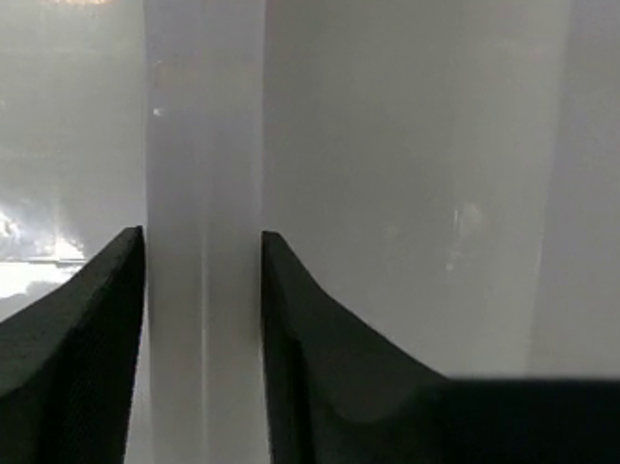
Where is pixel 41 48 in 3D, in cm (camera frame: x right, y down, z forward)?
(-7.5, -5.1, 19.3)

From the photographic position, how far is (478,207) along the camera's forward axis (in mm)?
232

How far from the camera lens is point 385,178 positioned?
0.729 ft

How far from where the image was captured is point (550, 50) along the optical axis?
218 mm

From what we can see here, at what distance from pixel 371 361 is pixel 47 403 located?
0.120 feet

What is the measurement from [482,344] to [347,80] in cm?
9.8

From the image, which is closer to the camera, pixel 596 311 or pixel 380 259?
pixel 380 259

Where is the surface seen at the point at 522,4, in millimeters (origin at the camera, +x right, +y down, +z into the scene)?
(61, -66, 211)

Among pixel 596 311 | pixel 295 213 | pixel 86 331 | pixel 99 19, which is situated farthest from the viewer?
pixel 596 311

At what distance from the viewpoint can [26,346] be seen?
0.282 ft

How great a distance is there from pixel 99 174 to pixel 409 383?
0.152 meters

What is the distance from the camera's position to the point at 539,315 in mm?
247

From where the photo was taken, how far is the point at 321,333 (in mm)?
95

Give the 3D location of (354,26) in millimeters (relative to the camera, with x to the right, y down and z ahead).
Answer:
(13, -58, 203)

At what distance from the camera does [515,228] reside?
0.236 metres

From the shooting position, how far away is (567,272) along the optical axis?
0.802 ft

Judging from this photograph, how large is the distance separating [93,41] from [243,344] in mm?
95

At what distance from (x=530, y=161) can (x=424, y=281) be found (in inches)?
1.93

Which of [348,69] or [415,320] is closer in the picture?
[348,69]

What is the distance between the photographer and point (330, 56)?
20.5 cm

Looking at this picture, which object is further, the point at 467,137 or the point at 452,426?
the point at 467,137

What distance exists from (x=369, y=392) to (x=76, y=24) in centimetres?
15.4

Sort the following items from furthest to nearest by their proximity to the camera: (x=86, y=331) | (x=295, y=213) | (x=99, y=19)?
1. (x=295, y=213)
2. (x=99, y=19)
3. (x=86, y=331)
